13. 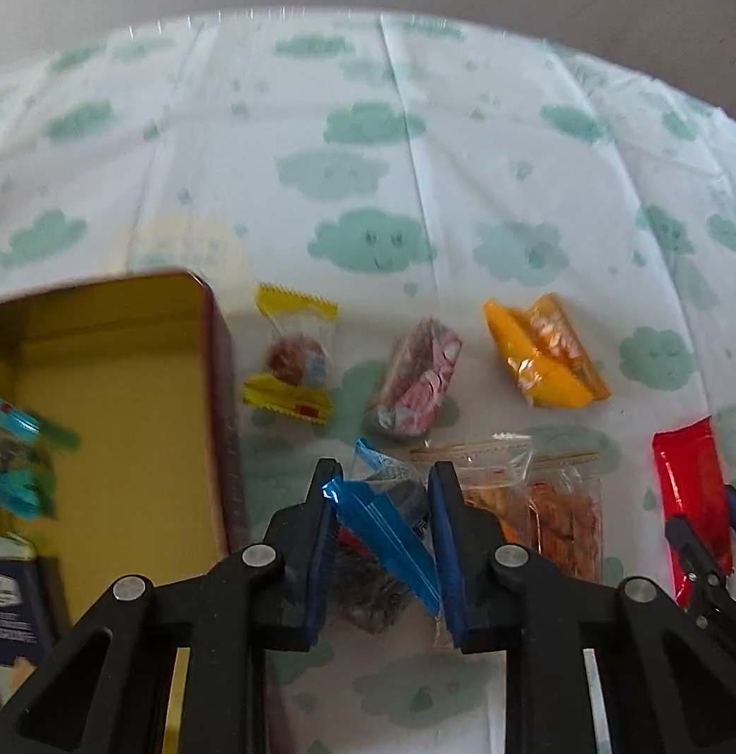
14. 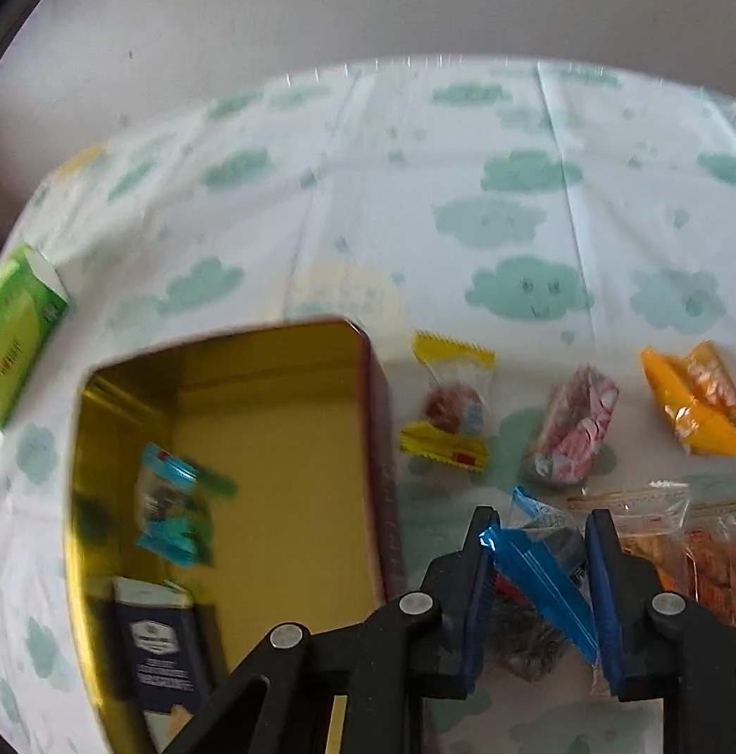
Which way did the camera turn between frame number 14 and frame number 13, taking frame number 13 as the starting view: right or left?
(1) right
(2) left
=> 2
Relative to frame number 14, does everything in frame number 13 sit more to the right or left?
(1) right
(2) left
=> 2
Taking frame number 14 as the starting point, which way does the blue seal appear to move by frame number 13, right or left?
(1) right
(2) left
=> 2
